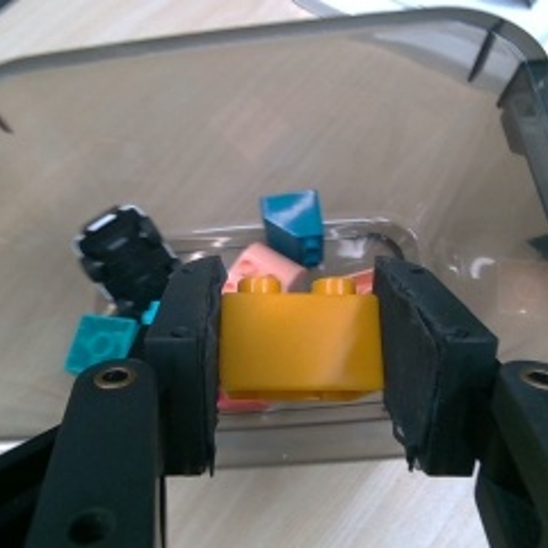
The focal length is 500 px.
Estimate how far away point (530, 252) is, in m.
0.187
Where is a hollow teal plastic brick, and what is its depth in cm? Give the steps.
Pixel: (291, 211)
Endpoints: (288, 195), (300, 263)
Size in pixels = √((300 - 288)² + (263 - 195)²) = 69 px
True size ≈ 3.8 cm
Depth = focal length × true size / size in pixels = 500 × 3.8 / 69 = 27.5 cm
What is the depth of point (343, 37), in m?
0.197
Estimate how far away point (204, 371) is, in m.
0.078
